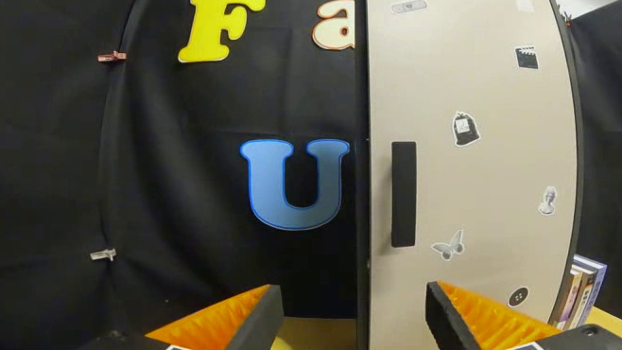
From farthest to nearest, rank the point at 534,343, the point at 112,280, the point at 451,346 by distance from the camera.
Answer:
the point at 112,280, the point at 451,346, the point at 534,343

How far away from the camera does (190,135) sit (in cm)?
86.0

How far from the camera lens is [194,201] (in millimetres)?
860

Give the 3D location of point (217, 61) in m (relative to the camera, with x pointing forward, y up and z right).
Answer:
(0.855, 0.393, -0.303)

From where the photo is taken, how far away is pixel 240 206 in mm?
866

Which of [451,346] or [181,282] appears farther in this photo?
[181,282]

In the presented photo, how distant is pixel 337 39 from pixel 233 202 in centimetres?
65.1

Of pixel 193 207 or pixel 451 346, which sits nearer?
pixel 451 346

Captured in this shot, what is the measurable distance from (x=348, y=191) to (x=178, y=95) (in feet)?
2.03

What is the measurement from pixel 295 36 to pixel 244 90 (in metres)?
0.25

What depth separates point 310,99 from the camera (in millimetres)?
856

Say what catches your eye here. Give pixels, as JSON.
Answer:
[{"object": "black handle", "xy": [403, 193]}]

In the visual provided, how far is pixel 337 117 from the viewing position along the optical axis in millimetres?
848

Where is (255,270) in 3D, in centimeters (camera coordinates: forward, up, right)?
(87.7, -33.1, -17.4)

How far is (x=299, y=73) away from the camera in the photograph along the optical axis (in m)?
0.86

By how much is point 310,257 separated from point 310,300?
0.17 m

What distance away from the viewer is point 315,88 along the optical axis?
85.5cm

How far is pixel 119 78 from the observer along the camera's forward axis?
0.82 m
